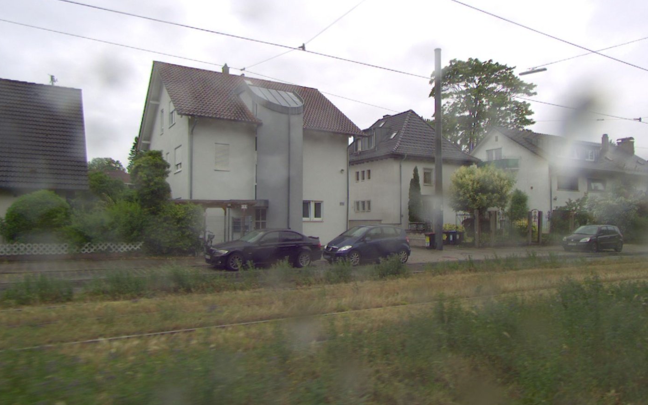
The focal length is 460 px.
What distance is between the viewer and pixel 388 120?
134ft

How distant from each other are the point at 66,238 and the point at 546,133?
46045 millimetres

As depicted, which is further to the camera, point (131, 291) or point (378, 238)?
point (378, 238)

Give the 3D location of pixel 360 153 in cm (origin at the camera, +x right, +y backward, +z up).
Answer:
(300, -3785, 384)

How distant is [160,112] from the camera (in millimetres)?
30586

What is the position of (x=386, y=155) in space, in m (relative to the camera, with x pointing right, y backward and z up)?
(4.88, -35.98, 3.52)

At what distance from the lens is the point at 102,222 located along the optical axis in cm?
1738

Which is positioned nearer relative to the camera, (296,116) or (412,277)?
(412,277)

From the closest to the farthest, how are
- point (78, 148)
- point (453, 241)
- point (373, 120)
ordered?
point (78, 148) → point (453, 241) → point (373, 120)

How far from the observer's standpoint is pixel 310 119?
28.4 meters

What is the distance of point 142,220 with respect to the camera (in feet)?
60.9

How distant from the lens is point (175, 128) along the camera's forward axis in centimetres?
2632

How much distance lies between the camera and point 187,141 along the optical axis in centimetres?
2443

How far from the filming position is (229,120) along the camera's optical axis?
25.7 meters

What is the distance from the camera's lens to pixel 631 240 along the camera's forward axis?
36.1 metres

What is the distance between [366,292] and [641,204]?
4065 centimetres

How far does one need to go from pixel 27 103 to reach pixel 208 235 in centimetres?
1166

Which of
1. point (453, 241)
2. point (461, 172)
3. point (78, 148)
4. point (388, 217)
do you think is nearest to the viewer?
point (78, 148)

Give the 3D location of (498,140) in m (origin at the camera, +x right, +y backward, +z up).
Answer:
(16.77, -44.79, 5.70)

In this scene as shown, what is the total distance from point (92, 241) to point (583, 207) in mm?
42035

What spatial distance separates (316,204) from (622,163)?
35135mm

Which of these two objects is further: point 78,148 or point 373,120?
point 373,120

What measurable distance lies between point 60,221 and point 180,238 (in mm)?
5328
